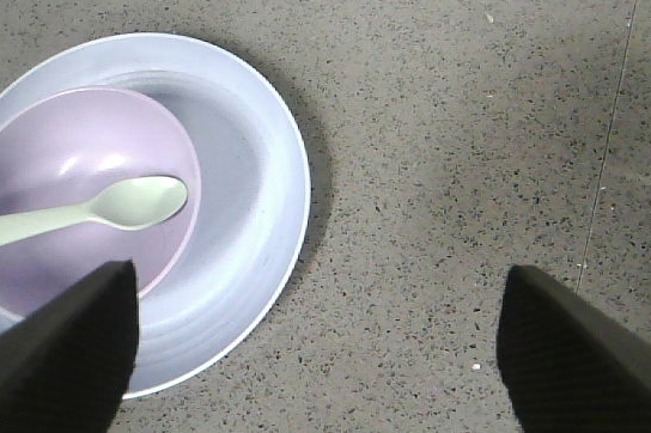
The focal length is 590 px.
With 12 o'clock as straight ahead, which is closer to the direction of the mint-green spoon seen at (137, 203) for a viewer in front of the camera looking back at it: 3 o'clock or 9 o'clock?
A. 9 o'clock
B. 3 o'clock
B. 3 o'clock
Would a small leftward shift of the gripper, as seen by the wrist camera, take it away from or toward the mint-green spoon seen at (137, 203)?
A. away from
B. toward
B. toward
